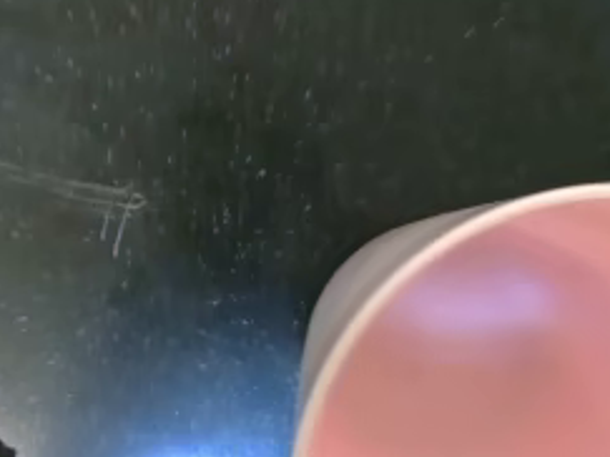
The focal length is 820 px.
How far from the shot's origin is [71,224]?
16.1cm

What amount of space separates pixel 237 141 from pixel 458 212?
0.161 feet

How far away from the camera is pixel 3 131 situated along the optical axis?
0.516ft

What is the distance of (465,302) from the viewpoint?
0.539 feet

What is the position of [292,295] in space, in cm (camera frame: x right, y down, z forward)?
(-0.3, 1.4, 16.9)

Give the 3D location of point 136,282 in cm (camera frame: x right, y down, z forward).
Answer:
(-3.4, 1.1, 16.4)

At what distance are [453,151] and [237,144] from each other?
4.6 centimetres

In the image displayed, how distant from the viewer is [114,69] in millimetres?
160

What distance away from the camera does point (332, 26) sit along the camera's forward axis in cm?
16.7

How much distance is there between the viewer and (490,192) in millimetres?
175

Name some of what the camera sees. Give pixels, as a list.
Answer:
- pink cup (591, 428)

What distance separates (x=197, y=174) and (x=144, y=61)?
0.080 ft

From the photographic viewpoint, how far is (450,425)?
0.158m

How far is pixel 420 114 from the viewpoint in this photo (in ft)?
0.561
